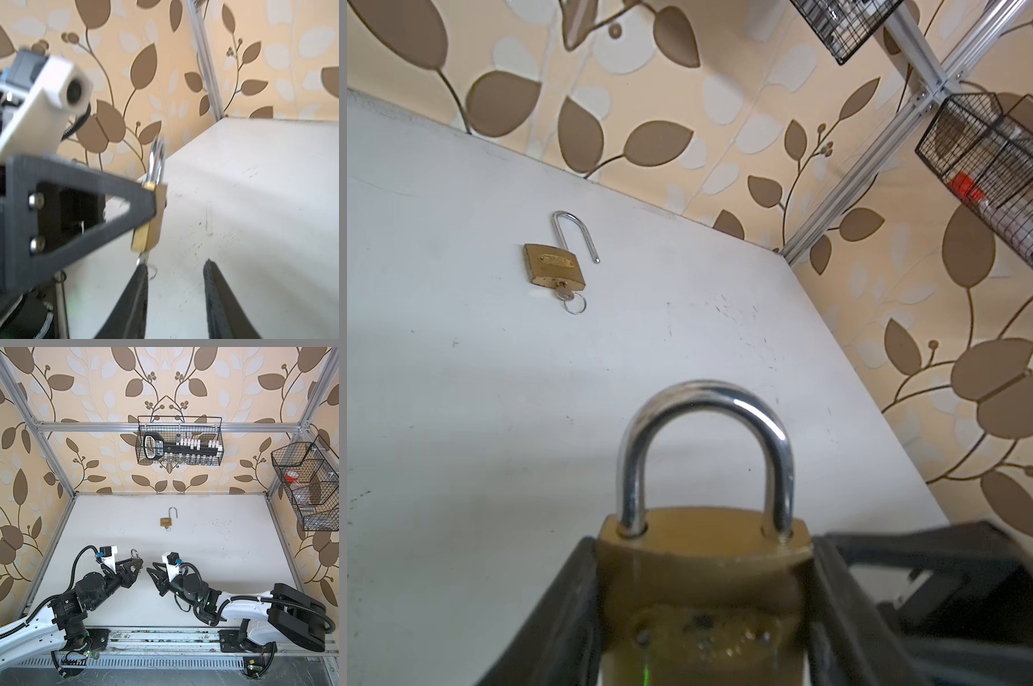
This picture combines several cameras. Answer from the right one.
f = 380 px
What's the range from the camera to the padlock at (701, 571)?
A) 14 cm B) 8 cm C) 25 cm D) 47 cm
B) 8 cm
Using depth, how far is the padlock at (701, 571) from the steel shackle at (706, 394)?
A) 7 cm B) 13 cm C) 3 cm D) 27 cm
C) 3 cm
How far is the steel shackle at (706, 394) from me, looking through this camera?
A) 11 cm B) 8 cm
B) 8 cm
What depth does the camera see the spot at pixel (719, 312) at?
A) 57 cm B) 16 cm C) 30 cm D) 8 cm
A) 57 cm
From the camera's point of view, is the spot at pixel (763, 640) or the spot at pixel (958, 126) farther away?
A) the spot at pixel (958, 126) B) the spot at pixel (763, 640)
A) the spot at pixel (958, 126)
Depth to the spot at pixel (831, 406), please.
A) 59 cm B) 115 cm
A) 59 cm
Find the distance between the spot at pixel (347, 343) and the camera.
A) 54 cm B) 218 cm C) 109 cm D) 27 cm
D) 27 cm
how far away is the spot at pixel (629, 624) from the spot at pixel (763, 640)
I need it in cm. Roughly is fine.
3 cm
